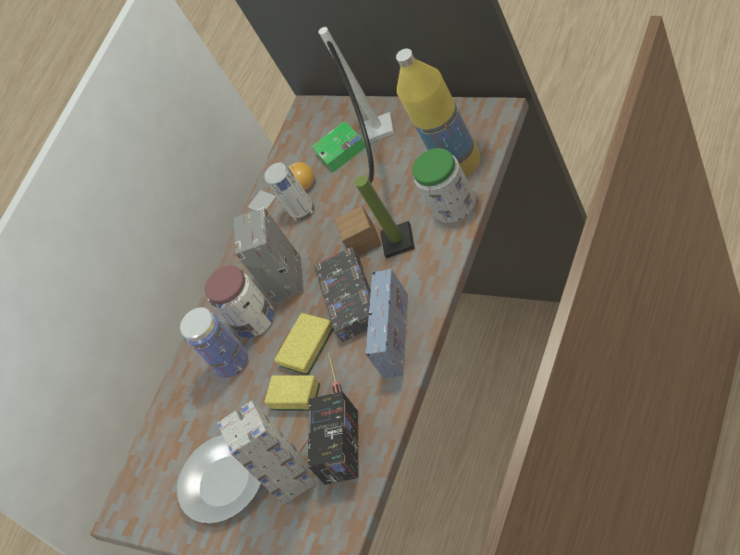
the cube near [357, 230] depth (from camera) = 2.4 metres
the box near [265, 452] to pixel [209, 417] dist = 0.3 metres
camera depth of pixel [141, 350] = 2.6 metres
